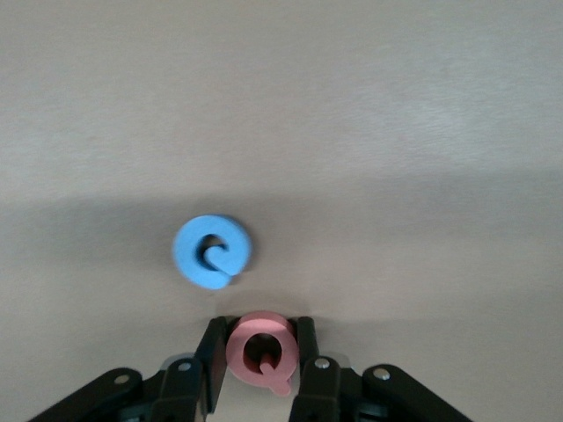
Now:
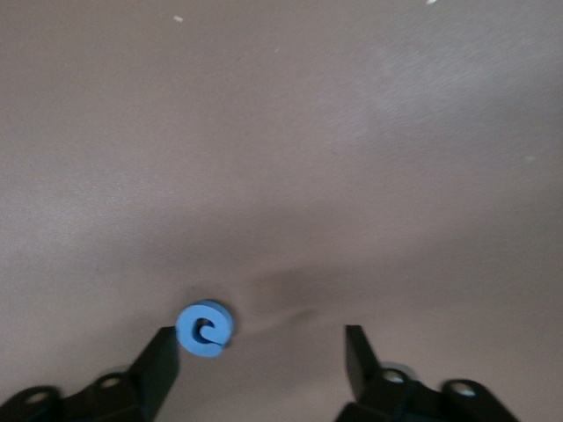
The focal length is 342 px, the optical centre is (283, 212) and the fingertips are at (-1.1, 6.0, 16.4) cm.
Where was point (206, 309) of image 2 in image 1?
[222, 225]
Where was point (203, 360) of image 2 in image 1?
[199, 291]
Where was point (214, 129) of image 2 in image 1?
out of view
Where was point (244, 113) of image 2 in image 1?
out of view
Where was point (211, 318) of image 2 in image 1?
[225, 237]
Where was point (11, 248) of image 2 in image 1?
out of view
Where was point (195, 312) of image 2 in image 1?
[207, 226]
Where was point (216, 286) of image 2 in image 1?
[232, 200]
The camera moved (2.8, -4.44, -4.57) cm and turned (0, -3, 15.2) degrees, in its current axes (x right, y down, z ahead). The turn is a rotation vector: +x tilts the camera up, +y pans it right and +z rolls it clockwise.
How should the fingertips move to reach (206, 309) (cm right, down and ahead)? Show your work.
Match in image 1: (222, 225)
Lens distortion: small
Corrected for the turn = (222, 225) rotated by (0, 3, -15.2) degrees = (246, 238)
Shift in y = 238 - 309 = -71 px
Pixels from centre = 238 - 212 = 26 px
Depth = (focal length * move down - pixels from centre * move ahead) / shift = (342 * (-4.44) - 26 * (-4.57)) / (-71) = (-1518.48 - (-118.82)) / (-71) = -1399.66 / (-71) = 19.7 cm
Right of the camera = (x - centre x) * depth / focal length = (206 - 283) * 19.7 / 342 = -4.4 cm
Down from the camera = (y - centre y) * depth / focal length = (309 - 212) * 19.7 / 342 = 5.6 cm
Offset = (right, down, depth) - fingertips = (-4.4, 5.6, 19.7) - (-1.1, 6.0, 16.4) = (-3.3, -0.4, 3.3) cm
Between the fingers? no
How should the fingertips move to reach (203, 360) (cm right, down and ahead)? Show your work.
Match in image 1: (199, 291)
Lens distortion: small
Corrected for the turn = (199, 291) rotated by (0, 3, -15.2) degrees = (241, 307)
Shift in y = 307 - 360 = -53 px
Pixels from centre = 307 - 212 = 95 px
Depth = (focal length * move down - pixels from centre * move ahead) / shift = (342 * (-4.44) - 95 * (-4.57)) / (-53) = (-1518.48 - (-434.15)) / (-53) = -1084.33 / (-53) = 20.5 cm
Right of the camera = (x - centre x) * depth / focal length = (203 - 283) * 20.5 / 342 = -4.8 cm
Down from the camera = (y - centre y) * depth / focal length = (360 - 212) * 20.5 / 342 = 8.9 cm
Offset = (right, down, depth) - fingertips = (-4.8, 8.9, 20.5) - (-1.1, 6.0, 16.4) = (-3.7, 2.9, 4.1) cm
Between the fingers? no
